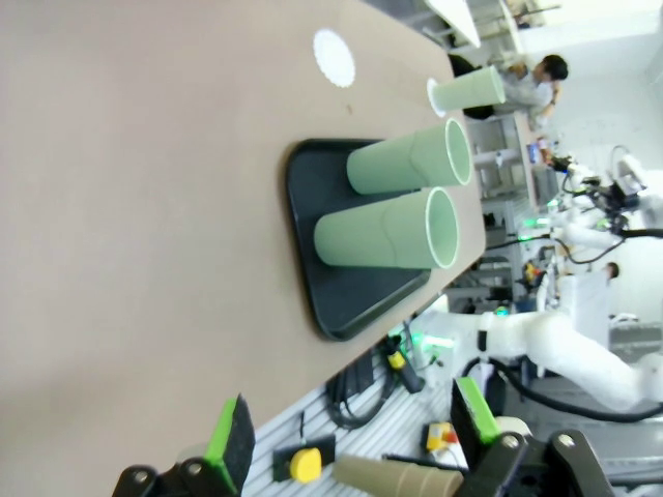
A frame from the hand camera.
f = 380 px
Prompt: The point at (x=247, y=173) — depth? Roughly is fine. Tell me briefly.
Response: Estimated at 39 cm.

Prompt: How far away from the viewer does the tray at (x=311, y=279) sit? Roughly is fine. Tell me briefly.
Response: Maybe 46 cm.

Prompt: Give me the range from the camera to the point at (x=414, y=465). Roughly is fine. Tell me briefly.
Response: Close to 62 cm.

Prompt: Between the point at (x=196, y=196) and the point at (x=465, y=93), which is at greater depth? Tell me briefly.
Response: The point at (x=465, y=93).

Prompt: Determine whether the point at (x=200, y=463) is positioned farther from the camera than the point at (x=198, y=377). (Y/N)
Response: N

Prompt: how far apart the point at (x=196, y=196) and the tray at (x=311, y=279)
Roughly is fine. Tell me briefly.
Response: About 18 cm.

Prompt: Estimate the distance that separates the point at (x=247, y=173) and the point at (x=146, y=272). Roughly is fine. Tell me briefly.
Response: Approximately 15 cm.

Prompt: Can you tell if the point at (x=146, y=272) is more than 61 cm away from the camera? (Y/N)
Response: N

